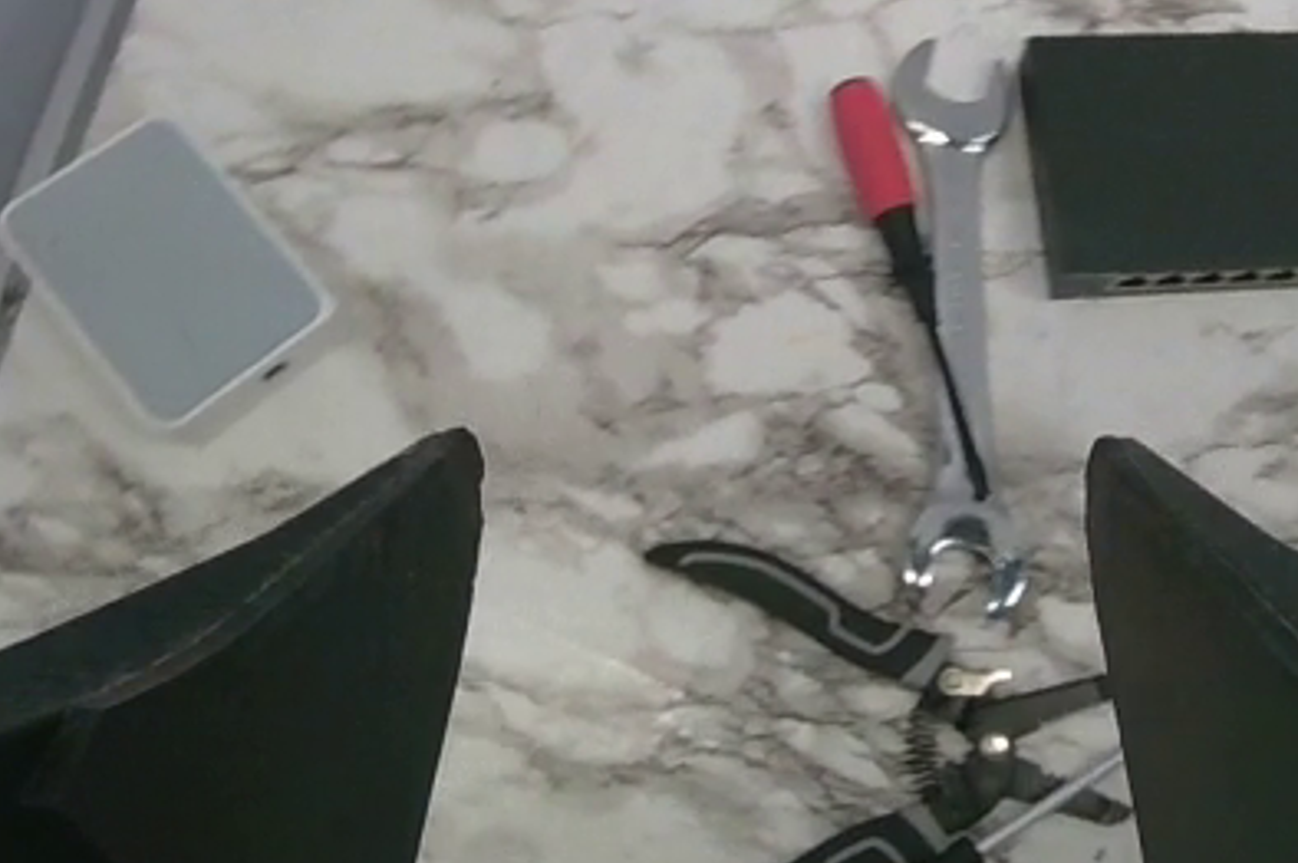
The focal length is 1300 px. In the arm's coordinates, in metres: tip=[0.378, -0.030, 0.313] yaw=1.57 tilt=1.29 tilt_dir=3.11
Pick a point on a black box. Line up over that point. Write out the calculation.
Black box: at (1207, 163)
Going straight down, the gripper lands at: (716, 726)
Gap right in the picture ≈ 0.175 m
Gap up in the picture ≈ 0.200 m
Picture right, in the arm's axes = (cos(yaw), sin(yaw)) = (cos(1.57), sin(1.57)) = (0.001, 1.000)
Picture up, in the arm's axes = (-sin(yaw), cos(yaw)) = (-1.000, 0.001)
Move = gap right * picture right + gap up * picture up = 0.175 * (0.001, 1.000) + 0.200 * (-1.000, 0.001) = (-0.200, 0.175) m
Goal = tip + move = (0.378, -0.030) + (-0.200, 0.175) = (0.178, 0.145) m
Distance to move = sqrt((-0.200)^2 + 0.175^2) = 0.266 m
Lined up before moving (within 0.02 m)? 0.266 >= 0.02, so no
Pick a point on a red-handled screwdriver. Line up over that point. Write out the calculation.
Red-handled screwdriver: at (864, 120)
Going straight down, the gripper lands at: (716, 726)
Gap right in the picture ≈ 0.047 m
Gap up in the picture ≈ 0.215 m
Picture right, in the arm's axes = (cos(yaw), sin(yaw)) = (cos(1.57), sin(1.57)) = (0.001, 1.000)
Picture up, in the arm's axes = (-sin(yaw), cos(yaw)) = (-1.000, 0.001)
Move = gap right * picture right + gap up * picture up = 0.047 * (0.001, 1.000) + 0.215 * (-1.000, 0.001) = (-0.215, 0.047) m
Goal = tip + move = (0.378, -0.030) + (-0.215, 0.047) = (0.163, 0.017) m
Distance to move = sqrt((-0.215)^2 + 0.047^2) = 0.220 m
Lined up before moving (within 0.02 m)? 0.220 >= 0.02, so no
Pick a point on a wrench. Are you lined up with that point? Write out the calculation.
Wrench: at (950, 130)
Going straight down, the gripper lands at: (716, 726)
Gap right in the picture ≈ 0.081 m
Gap up in the picture ≈ 0.218 m
Picture right, in the arm's axes = (cos(yaw), sin(yaw)) = (cos(1.57), sin(1.57)) = (0.001, 1.000)
Picture up, in the arm's axes = (-sin(yaw), cos(yaw)) = (-1.000, 0.001)
Move = gap right * picture right + gap up * picture up = 0.081 * (0.001, 1.000) + 0.218 * (-1.000, 0.001) = (-0.218, 0.081) m
Goal = tip + move = (0.378, -0.030) + (-0.218, 0.081) = (0.160, 0.051) m
Distance to move = sqrt((-0.218)^2 + 0.081^2) = 0.233 m
Lined up (within 0.02 m)? 0.233 >= 0.02, so no
